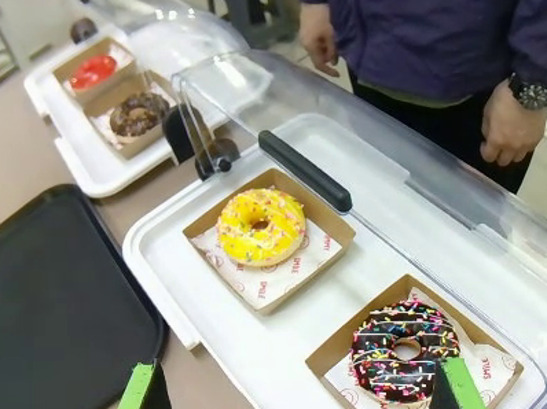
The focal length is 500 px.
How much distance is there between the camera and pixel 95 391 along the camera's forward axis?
473 mm

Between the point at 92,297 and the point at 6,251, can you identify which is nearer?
the point at 92,297

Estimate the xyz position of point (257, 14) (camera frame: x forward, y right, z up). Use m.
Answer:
(2.255, -0.090, 0.904)

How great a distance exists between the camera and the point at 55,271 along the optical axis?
0.59m

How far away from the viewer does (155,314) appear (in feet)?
1.69

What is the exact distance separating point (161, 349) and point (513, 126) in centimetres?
49.8

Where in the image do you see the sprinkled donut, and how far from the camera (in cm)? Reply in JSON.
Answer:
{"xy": [403, 353], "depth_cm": 40.1}

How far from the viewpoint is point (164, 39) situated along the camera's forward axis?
58.1 cm

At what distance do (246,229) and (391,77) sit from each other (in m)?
0.32

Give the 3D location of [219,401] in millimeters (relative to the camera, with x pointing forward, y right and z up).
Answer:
(443, -54, -185)

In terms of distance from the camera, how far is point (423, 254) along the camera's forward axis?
49.1 cm

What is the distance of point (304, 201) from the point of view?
0.55 metres

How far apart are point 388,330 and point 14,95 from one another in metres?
0.88

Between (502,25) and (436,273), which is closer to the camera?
(436,273)

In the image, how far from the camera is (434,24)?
0.57 metres

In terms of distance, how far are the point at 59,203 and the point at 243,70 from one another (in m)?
0.33

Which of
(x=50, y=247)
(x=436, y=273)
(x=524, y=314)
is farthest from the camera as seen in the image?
(x=50, y=247)

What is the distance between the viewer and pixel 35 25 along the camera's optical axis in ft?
8.36
